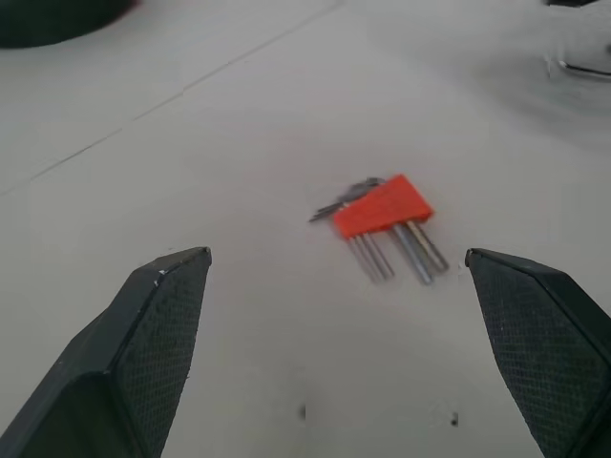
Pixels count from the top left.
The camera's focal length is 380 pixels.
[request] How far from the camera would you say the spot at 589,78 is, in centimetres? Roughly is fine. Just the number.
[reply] 28
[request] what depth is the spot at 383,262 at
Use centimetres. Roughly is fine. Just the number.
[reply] 20
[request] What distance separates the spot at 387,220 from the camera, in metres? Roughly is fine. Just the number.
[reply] 0.20
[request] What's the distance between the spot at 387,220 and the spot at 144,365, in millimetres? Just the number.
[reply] 160
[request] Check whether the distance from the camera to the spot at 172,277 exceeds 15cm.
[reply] no
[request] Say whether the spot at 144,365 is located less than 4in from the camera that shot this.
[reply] yes
